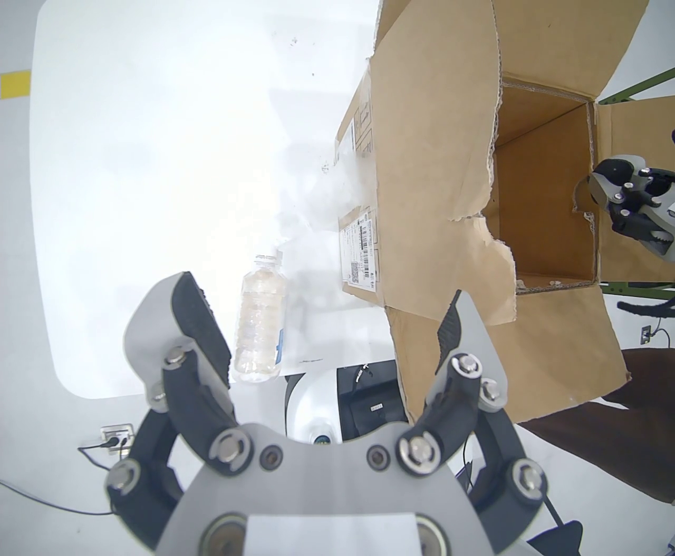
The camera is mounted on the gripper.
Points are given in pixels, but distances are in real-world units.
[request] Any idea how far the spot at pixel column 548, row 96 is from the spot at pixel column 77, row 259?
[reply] 0.631 m
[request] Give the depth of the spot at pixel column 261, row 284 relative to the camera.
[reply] Roughly 0.334 m.
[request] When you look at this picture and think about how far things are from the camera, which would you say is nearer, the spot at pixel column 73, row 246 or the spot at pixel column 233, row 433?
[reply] Pretty sure it's the spot at pixel column 233, row 433.
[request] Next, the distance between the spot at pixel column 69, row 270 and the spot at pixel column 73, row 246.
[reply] Best guess: 0.034 m.
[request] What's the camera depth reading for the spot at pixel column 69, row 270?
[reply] I'd say 0.320 m.
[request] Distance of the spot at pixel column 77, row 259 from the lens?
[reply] 0.322 m from the camera.
